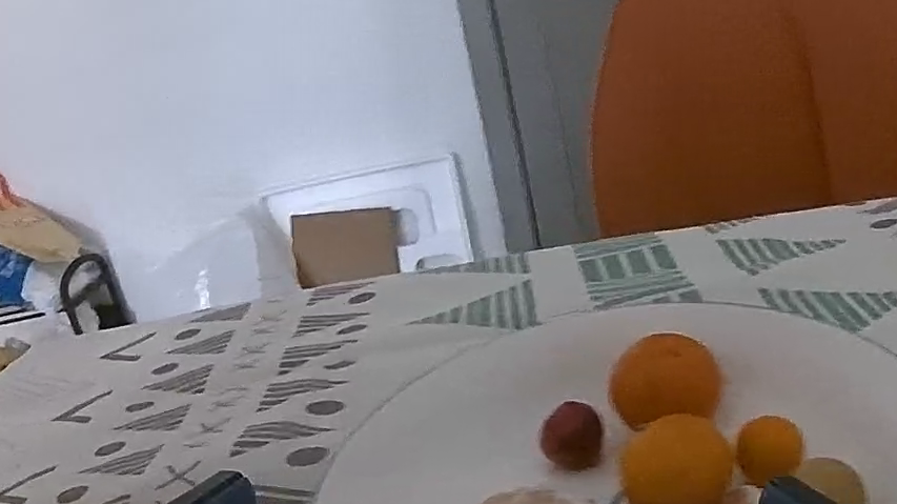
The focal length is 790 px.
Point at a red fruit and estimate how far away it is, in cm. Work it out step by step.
Pixel: (570, 434)
Opposite edges: (572, 401), (572, 471)
Span in the image = 471 − 401 = 70 px
Physical span ≈ 2.7 cm
Distance from the camera = focal length × physical span / span in the image = 790 × 2.7 / 70 = 30.5 cm
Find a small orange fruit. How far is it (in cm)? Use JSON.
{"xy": [770, 449], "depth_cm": 25.0}
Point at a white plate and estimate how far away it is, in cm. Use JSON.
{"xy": [880, 397], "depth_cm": 24.6}
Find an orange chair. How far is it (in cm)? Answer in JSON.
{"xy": [822, 92], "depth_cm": 72.3}
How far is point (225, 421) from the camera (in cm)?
38.2
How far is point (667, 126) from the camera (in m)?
0.691
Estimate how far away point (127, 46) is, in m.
1.649
